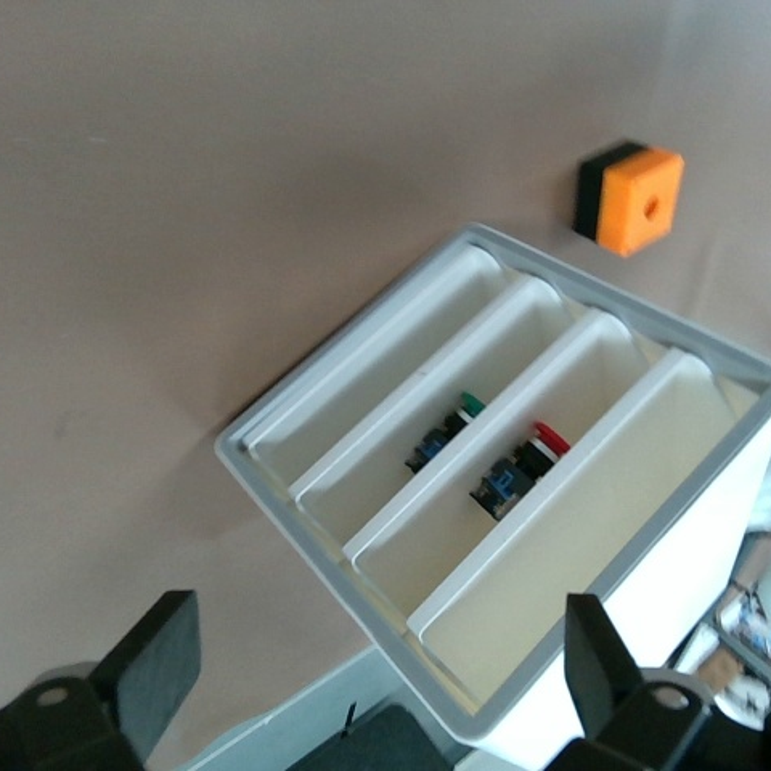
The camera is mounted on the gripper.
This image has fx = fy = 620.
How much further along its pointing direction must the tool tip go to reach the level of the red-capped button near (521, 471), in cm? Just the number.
29.1
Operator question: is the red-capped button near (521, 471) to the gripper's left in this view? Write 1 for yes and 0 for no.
0
